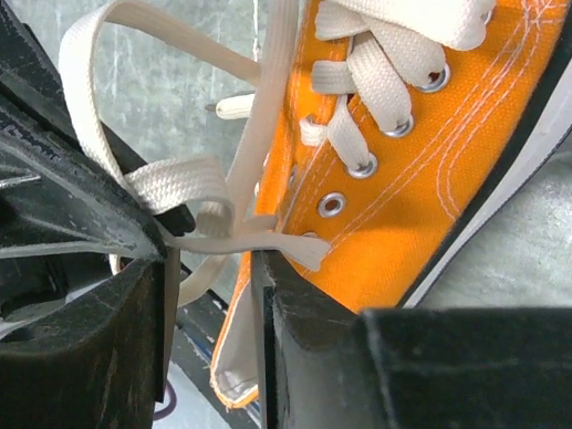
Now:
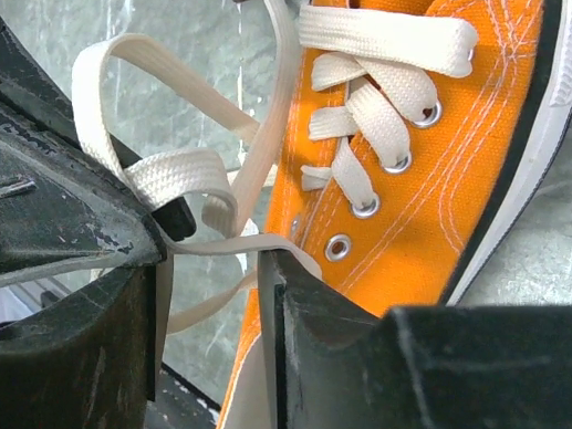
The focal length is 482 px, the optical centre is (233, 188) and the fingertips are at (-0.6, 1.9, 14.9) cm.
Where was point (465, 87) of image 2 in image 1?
[478, 53]
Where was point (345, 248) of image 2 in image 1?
[339, 205]
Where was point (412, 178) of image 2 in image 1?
[412, 143]
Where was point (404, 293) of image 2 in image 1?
[395, 251]
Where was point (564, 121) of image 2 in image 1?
out of view
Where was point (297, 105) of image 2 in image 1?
[301, 48]
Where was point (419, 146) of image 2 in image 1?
[422, 111]
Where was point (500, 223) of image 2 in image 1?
[503, 190]
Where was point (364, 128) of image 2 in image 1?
[362, 91]
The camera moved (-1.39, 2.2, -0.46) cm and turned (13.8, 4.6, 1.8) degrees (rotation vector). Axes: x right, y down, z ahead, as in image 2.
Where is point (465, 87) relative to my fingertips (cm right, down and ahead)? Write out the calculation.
Same point in image 1: (478, 53)
Lens distortion: small
Without the rotation = (478, 53) rotated by (-13.8, -4.6, -1.8) degrees = (421, 169)
Parallax in y = 169 - 87 = 82 px
Pixels from centre = 169 - 188 = -19 px
Depth = (focal length * move down - pixels from centre * move ahead) / parallax = (482 * 2.2 - (-19) * (-0.46)) / 82 = (1060.4 - 8.74) / 82 = 1051.66 / 82 = 12.8 cm
Right of the camera = (x - centre x) * depth / focal length = (465 - 233) * 12.8 / 482 = 6.2 cm
Down from the camera = (y - centre y) * depth / focal length = (87 - 188) * 12.8 / 482 = -2.7 cm
From the fingertips = (right, down, depth) - fingertips = (6.2, -2.7, 12.8) - (-0.6, 1.9, 14.9) = (6.8, -4.6, -2.1) cm
Between the fingers? no
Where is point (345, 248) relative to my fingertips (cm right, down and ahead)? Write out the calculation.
Same point in image 1: (339, 205)
Lens distortion: small
Without the rotation = (339, 205) rotated by (-13.8, -4.6, -1.8) degrees = (304, 321)
Parallax in y = 321 - 248 = 73 px
Pixels from centre = 321 - 188 = 133 px
Depth = (focal length * move down - pixels from centre * move ahead) / parallax = (482 * 2.2 - 133 * (-0.46)) / 73 = (1060.4 - (-61.18)) / 73 = 1121.58 / 73 = 15.4 cm
Right of the camera = (x - centre x) * depth / focal length = (345 - 233) * 15.4 / 482 = 3.6 cm
Down from the camera = (y - centre y) * depth / focal length = (248 - 188) * 15.4 / 482 = 1.9 cm
From the fingertips = (right, down, depth) - fingertips = (3.6, 1.9, 15.4) - (-0.6, 1.9, 14.9) = (4.2, 0.0, 0.5) cm
Between the fingers? maybe
